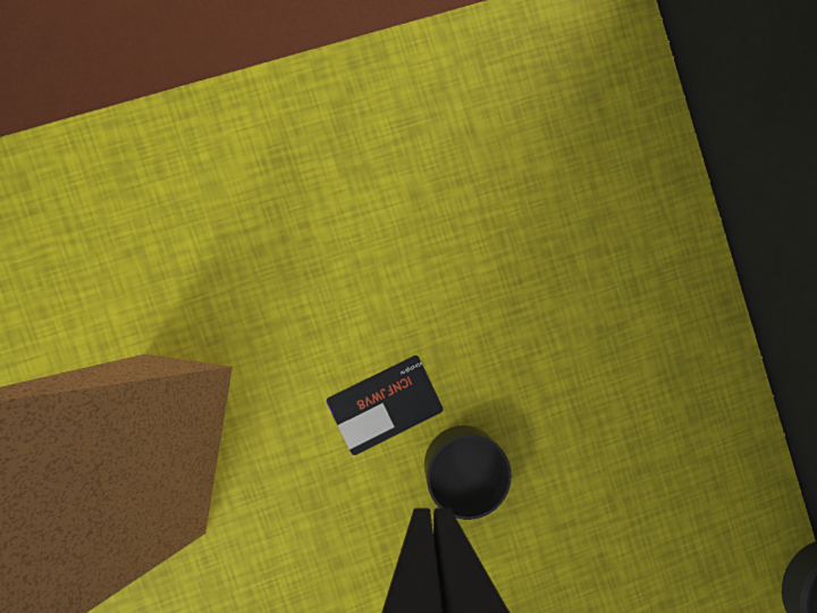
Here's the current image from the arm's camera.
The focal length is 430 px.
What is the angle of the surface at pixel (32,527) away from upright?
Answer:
19°
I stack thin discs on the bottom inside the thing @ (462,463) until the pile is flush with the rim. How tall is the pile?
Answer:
23 millimeters
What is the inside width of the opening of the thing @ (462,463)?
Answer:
63 millimeters
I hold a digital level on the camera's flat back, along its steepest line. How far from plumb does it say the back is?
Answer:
86°
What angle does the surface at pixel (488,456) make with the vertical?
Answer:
90°
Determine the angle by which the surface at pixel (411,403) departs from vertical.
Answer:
90°
